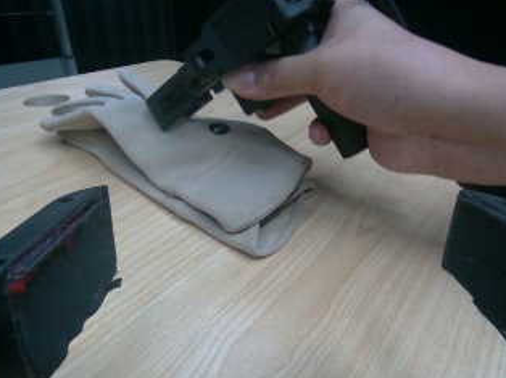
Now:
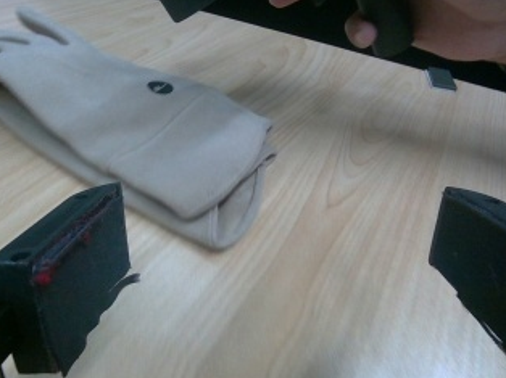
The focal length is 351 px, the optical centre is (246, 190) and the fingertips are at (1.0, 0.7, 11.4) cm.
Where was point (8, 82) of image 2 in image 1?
[107, 126]
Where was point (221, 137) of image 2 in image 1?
[265, 170]
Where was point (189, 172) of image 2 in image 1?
[237, 195]
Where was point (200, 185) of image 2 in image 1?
[245, 206]
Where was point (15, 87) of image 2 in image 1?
[111, 130]
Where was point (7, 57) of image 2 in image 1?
[108, 108]
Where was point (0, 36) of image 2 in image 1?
[106, 91]
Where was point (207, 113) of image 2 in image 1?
[256, 150]
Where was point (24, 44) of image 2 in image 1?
[120, 99]
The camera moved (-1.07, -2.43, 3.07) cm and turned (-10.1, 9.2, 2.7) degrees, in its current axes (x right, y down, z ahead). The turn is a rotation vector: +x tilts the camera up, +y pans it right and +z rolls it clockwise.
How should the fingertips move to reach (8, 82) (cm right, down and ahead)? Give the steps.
In image 1: (107, 126)
Lens distortion: small
Without the rotation = (107, 126) rotated by (10.1, -9.2, -2.7) degrees = (22, 60)
Parallax in y = 60 - 82 = -22 px
Pixels from centre = 60 - 190 = -130 px
Depth = (focal length × move down - pixels from centre × move ahead) / parallax = (351 × (-2.43) - (-130) × 3.07) / (-22) = (-852.93 - (-399.1)) / (-22) = -453.83 / (-22) = 20.6 cm
Right of the camera = (x - centre x) × depth / focal length = (8 - 246) × 20.6 / 351 = -14.0 cm
Down from the camera = (y - centre y) × depth / focal length = (82 - 190) × 20.6 / 351 = -6.3 cm
From the fingertips = (right, down, depth) - fingertips = (-14.0, -6.3, 20.6) - (1.0, 0.7, 11.4) = (-15.0, -7.0, 9.2) cm
If I closed now, would that point be between the fingertips? no
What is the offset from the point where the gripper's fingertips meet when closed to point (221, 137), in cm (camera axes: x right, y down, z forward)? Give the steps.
In image 1: (265, 170)
Lens distortion: small
Without the rotation = (265, 170) rotated by (10.1, -9.2, -2.7) degrees = (206, 107)
Parallax in y = 107 - 137 = -30 px
Pixels from centre = 107 - 190 = -83 px
Depth = (focal length × move down - pixels from centre × move ahead) / parallax = (351 × (-2.43) - (-83) × 3.07) / (-30) = (-852.93 - (-254.81)) / (-30) = -598.12 / (-30) = 19.9 cm
Right of the camera = (x - centre x) × depth / focal length = (221 - 246) × 19.9 / 351 = -1.4 cm
Down from the camera = (y - centre y) × depth / focal length = (137 - 190) × 19.9 / 351 = -3.0 cm
From the fingertips = (right, down, depth) - fingertips = (-1.4, -3.0, 19.9) - (1.0, 0.7, 11.4) = (-2.4, -3.7, 8.5) cm
If I closed now, would that point be between the fingertips? no
